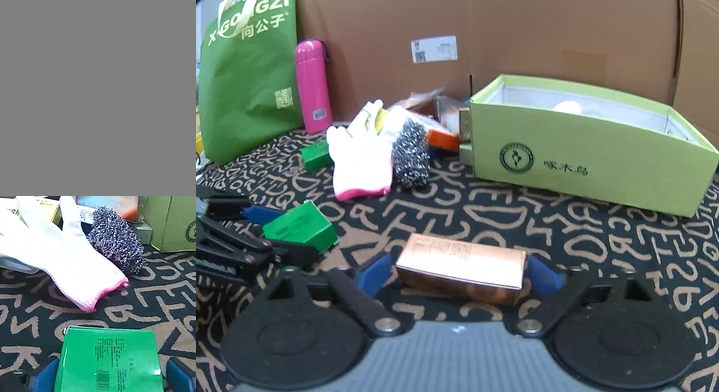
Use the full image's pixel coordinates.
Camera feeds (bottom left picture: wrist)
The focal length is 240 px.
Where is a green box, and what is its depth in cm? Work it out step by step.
Location: (110, 369)
Endpoints: (57, 370), (162, 376)
Size in pixels = √((162 - 57)² + (376 - 370)²) = 105 px
Real size ≈ 6.0 cm
Distance from the camera = focal length · real size / size in pixels = 240 · 6.0 / 105 = 13.7 cm
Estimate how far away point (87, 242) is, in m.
0.235
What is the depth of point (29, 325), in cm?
18.6
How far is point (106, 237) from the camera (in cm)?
23.9
